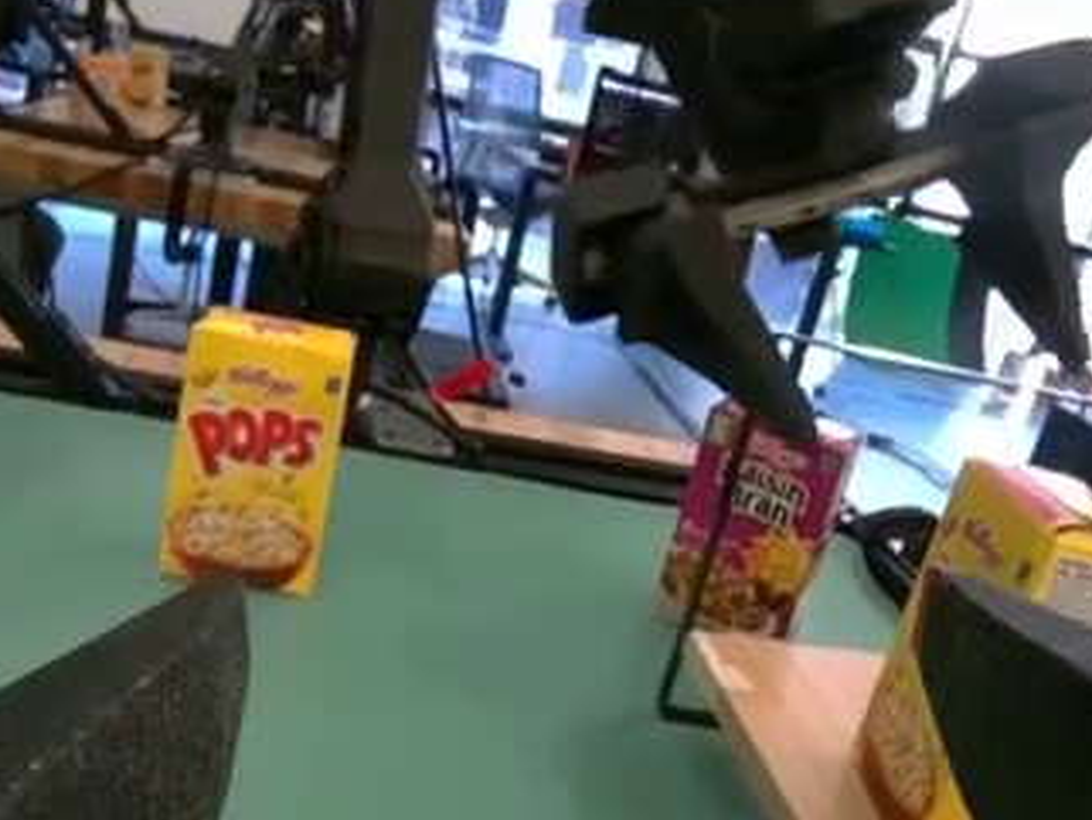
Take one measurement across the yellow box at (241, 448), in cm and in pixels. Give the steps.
Physical span ~ 7.9 cm
Endpoints: (177, 438), (335, 463)
Apparent span = sqrt((335 - 177)**2 + (463 - 438)**2) = 160 px
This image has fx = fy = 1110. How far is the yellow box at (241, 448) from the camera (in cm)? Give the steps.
Depth = focal length * physical span / apparent span = 1110 * 7.9 / 160 = 54.8 cm
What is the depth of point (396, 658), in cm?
55.2
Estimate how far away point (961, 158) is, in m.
0.351
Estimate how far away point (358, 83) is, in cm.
64.4
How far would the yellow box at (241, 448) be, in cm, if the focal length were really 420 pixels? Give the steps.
Depth = focal length * physical span / apparent span = 420 * 7.9 / 160 = 20.7 cm
